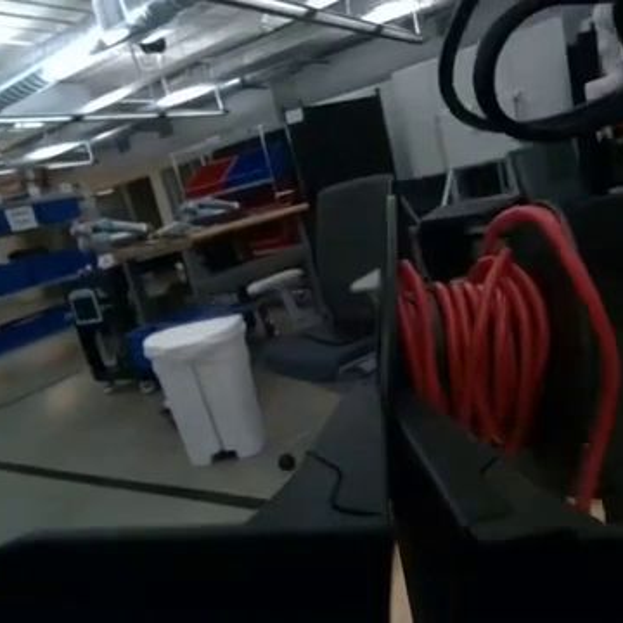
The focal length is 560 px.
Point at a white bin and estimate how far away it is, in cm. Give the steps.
Location: (194, 352)
Opposite edges: (191, 324), (217, 450)
Span in the image = √((217 − 191)² + (450 − 324)²) = 129 px
Actual span ≈ 58.2 cm
Distance from the camera = focal length × actual span / span in the image = 560 × 58.2 / 129 = 252.7 cm
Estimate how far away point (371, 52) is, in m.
5.377
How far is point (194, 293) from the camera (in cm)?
342.1
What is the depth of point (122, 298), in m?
3.704
